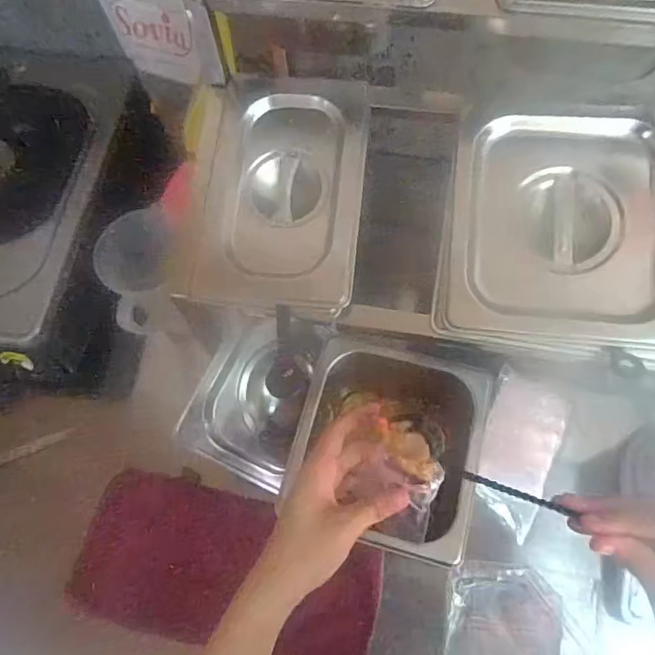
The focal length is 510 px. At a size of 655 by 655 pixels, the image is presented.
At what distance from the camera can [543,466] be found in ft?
1.663

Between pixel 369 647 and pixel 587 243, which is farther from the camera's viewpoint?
pixel 369 647

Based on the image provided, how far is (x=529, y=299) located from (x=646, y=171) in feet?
0.393

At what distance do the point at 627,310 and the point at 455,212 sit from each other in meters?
0.130

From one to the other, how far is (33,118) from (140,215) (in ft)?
0.779

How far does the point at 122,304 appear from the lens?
487 millimetres

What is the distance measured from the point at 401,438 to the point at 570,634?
303mm

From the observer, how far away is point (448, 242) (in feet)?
1.179

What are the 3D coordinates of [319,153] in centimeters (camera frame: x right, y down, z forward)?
(-0.6, -13.0, 38.4)

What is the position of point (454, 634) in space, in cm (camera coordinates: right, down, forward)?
(11.7, 28.2, 47.1)

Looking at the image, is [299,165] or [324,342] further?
[324,342]

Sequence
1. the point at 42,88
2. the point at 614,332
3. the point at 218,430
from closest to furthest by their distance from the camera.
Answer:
1. the point at 614,332
2. the point at 218,430
3. the point at 42,88

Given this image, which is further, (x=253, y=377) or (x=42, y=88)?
(x=42, y=88)

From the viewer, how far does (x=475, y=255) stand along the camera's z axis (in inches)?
14.10

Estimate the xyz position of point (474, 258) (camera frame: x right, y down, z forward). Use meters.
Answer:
(0.102, -0.048, 0.358)

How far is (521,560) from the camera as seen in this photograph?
48.4cm

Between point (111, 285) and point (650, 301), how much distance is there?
0.452 metres

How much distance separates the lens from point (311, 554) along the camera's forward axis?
31.7cm

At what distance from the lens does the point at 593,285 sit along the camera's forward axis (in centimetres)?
34.9

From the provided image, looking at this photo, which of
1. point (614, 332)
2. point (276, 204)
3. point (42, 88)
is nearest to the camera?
point (614, 332)

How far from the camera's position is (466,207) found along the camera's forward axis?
363mm

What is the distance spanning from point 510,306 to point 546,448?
234mm

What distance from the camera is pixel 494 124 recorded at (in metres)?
0.365
